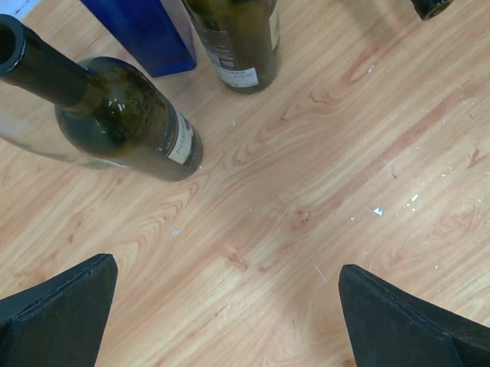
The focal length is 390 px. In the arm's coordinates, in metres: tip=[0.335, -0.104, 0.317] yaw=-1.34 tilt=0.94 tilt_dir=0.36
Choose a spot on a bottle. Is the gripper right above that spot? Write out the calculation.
Bottle: pixel (121, 123)
Spot straight below the gripper: (273, 248)
Gap right in the picture ≈ -0.091 m
Gap up in the picture ≈ 0.087 m
Picture right, in the arm's axes = (cos(yaw), sin(yaw)) = (cos(-1.34), sin(-1.34)) = (0.229, -0.973)
Picture up, in the arm's axes = (-sin(yaw), cos(yaw)) = (0.973, 0.229)
Move = gap right × picture right + gap up × picture up = -0.091 × (0.229, -0.973) + 0.087 × (0.973, 0.229) = (0.064, 0.108) m
New position = tip + move = (0.335, -0.104) + (0.064, 0.108) = (0.399, 0.004) m
Distance to move = √(0.064² + 0.108²) = 0.126 m
Lined up (within 0.02 m)? 0.126 ≥ 0.02, so no
